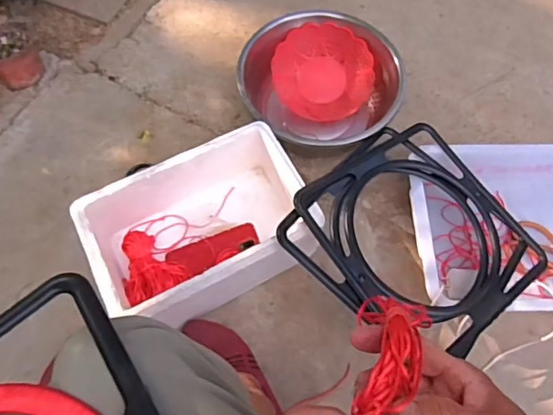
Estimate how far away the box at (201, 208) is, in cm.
84.2
